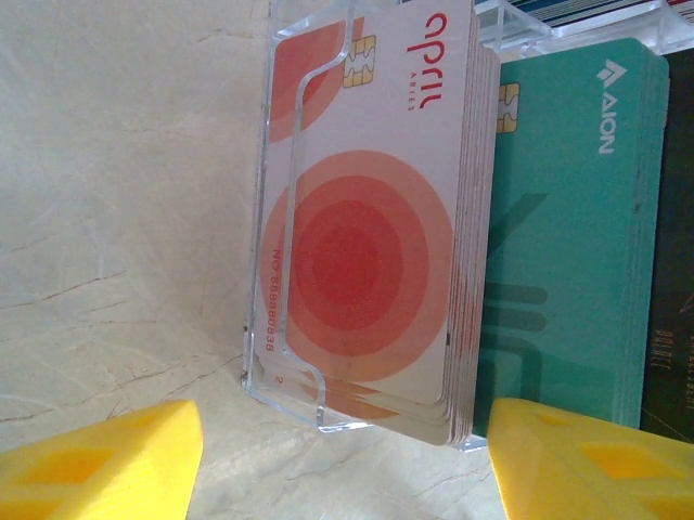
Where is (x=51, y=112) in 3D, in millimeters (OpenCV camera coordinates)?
(-62, -32, 90)

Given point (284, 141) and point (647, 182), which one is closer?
point (647, 182)

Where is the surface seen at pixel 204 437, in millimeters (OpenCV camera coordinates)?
(-36, 47, 113)

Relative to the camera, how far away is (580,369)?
8.4cm

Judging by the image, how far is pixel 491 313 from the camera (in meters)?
0.094

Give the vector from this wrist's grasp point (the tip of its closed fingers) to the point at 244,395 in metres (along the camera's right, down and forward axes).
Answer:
(-0.028, 0.003, 0.027)

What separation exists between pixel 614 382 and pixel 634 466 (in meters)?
0.017

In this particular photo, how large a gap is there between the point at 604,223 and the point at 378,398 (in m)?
0.058

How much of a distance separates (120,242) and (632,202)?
10.9cm

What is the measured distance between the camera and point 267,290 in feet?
0.375

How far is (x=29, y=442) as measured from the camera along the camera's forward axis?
0.298 ft

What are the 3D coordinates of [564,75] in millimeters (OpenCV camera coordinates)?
(47, -39, 88)

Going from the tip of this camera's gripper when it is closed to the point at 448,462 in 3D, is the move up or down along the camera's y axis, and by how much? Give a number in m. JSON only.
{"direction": "down", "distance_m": 0.046}

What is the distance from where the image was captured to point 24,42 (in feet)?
0.285

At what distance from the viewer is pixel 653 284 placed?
0.090 meters

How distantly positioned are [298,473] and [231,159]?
3.78 inches

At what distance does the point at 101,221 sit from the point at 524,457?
0.331 ft

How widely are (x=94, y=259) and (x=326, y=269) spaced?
5.3 cm

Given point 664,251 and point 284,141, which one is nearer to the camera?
point 664,251

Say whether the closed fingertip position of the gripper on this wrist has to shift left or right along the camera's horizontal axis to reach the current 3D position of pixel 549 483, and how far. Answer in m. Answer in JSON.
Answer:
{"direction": "right", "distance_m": 0.033}

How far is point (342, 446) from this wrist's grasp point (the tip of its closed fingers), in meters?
0.054

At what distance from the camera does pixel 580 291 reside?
0.084 m

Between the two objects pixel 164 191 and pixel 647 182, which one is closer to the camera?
pixel 647 182

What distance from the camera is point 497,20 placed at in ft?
0.306

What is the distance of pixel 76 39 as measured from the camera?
92 millimetres
